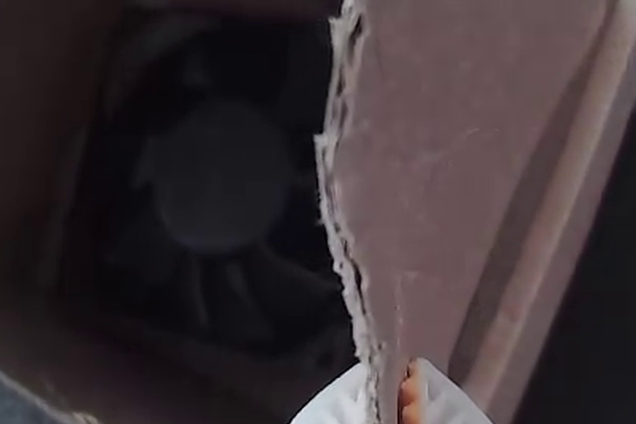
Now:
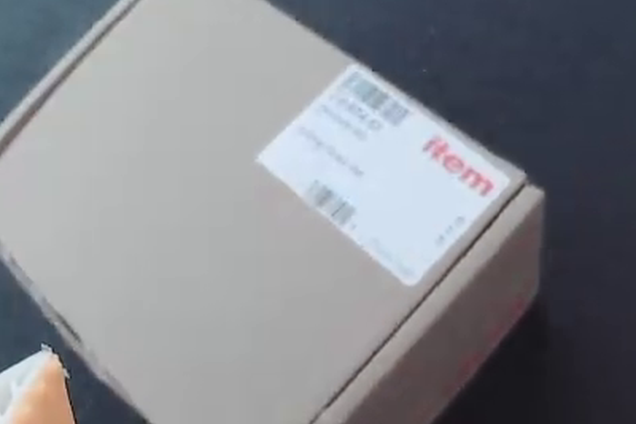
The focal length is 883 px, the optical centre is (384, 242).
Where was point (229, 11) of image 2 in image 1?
out of view
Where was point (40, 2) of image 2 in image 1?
out of view
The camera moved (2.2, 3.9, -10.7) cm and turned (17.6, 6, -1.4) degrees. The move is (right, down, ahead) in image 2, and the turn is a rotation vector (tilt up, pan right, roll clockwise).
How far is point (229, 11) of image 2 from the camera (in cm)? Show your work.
In image 1: out of view, so can't triangulate
Depth ≈ 30.4 cm
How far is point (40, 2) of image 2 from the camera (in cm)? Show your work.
In image 1: out of view, so can't triangulate
Depth ≈ 45.3 cm
